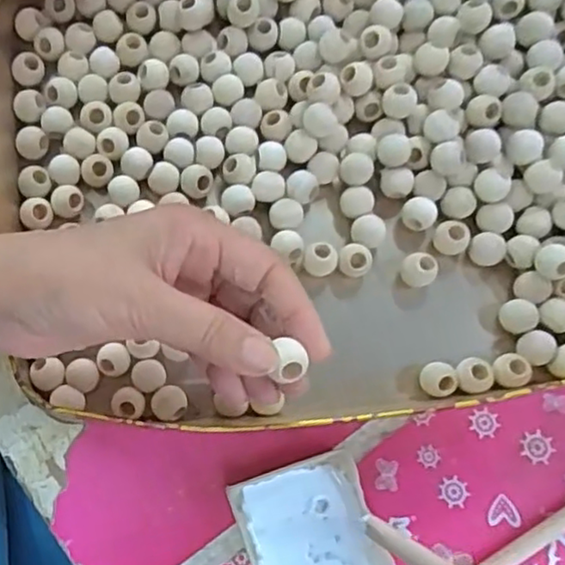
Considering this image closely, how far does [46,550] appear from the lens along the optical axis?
390 mm

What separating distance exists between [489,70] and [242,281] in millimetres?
217

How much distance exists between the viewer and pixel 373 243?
1.281ft

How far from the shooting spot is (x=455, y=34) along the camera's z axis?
1.353 ft

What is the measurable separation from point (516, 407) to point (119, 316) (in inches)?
9.90

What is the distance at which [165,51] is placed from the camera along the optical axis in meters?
0.402

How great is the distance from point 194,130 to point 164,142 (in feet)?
0.066

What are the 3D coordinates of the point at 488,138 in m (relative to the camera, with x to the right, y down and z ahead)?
(0.110, -0.080, 0.398)

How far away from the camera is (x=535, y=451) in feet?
1.299

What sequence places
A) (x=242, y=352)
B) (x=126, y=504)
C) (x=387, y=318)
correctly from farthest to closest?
(x=387, y=318), (x=126, y=504), (x=242, y=352)

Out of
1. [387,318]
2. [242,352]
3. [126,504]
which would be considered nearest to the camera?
[242,352]

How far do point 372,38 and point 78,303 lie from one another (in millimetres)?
251

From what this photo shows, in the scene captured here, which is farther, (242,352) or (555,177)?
(555,177)

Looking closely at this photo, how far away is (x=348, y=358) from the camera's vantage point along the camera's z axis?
0.389 metres

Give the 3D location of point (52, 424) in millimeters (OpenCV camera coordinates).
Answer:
(-133, 82, 349)

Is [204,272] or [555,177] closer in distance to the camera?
[204,272]

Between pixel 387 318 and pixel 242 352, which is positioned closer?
pixel 242 352

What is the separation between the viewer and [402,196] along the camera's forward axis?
1.316ft

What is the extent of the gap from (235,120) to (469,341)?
0.187 m

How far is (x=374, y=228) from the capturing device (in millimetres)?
391

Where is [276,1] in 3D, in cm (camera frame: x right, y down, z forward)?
(-0.8, -17.2, 41.2)

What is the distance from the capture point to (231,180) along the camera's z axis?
0.381 meters

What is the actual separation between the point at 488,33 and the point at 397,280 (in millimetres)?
154
